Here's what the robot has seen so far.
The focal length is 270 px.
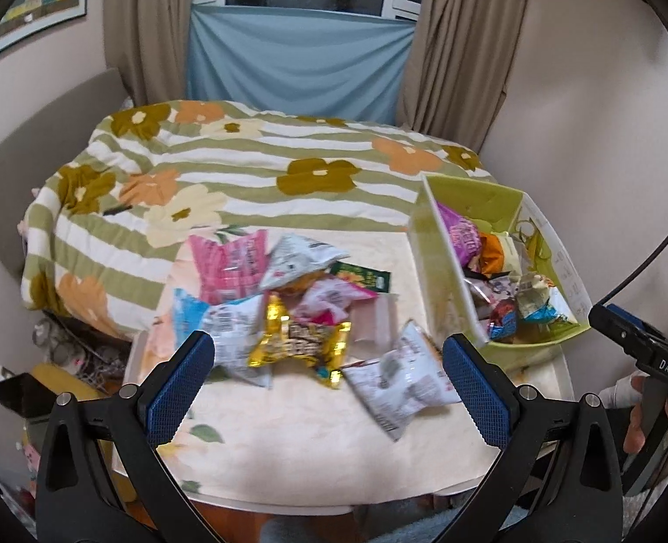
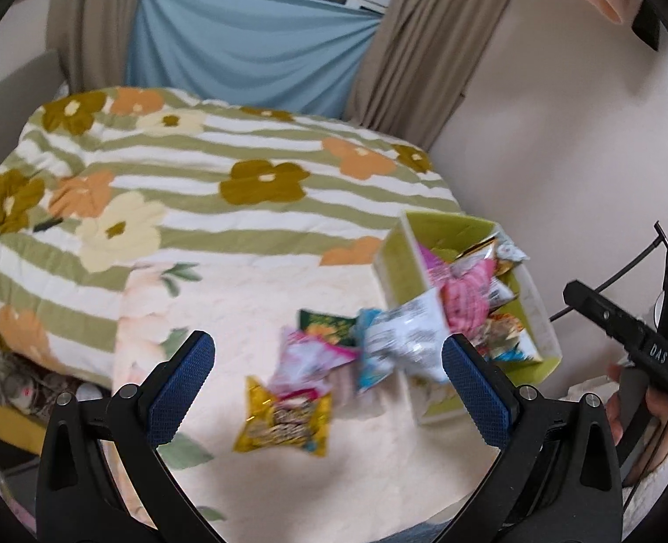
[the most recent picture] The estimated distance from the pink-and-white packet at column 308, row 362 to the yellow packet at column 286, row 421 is 7.5 centimetres.
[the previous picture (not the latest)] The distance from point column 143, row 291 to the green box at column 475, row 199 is 81.7 centimetres.
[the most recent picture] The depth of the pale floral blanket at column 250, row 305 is 38.1 centimetres.
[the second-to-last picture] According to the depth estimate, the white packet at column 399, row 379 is 26.9 centimetres from the camera.
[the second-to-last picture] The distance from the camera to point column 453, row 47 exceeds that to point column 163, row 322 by 53.1 centimetres.
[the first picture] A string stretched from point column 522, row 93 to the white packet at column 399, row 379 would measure 143.9 centimetres.
